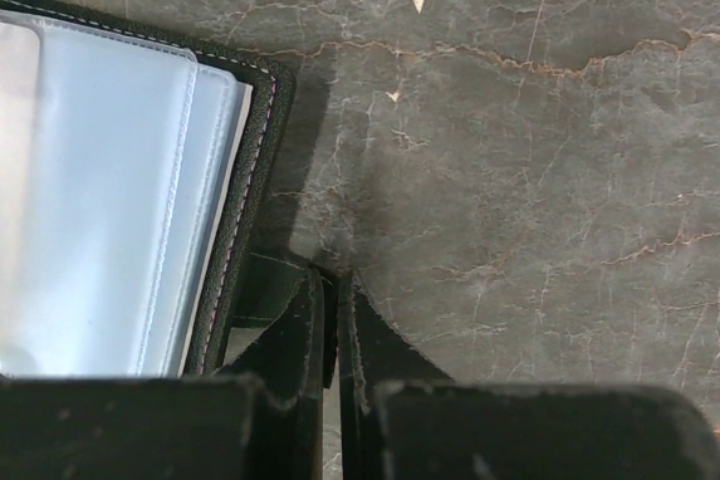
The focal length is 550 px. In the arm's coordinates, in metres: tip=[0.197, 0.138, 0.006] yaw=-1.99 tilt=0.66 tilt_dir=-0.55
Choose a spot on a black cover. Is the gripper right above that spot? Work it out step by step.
Black cover: pixel (258, 72)
Spot straight below the gripper: (331, 273)
Offset right in the image ≈ -0.018 m
Offset up in the image ≈ 0.055 m
Image right, in the arm's axes = (cos(yaw), sin(yaw)) = (cos(-1.99), sin(-1.99)) = (-0.407, -0.913)
Image up, in the arm's axes = (-sin(yaw), cos(yaw)) = (0.913, -0.407)
Move = offset right · image right + offset up · image up = -0.018 · (-0.407, -0.913) + 0.055 · (0.913, -0.407) = (0.058, -0.006) m
New position = tip + move = (0.197, 0.138) + (0.058, -0.006) = (0.255, 0.132) m
Distance to move = √(0.058² + (-0.006)²) = 0.058 m
Lined up (within 0.02 m)? 0.058 ≥ 0.02, so no
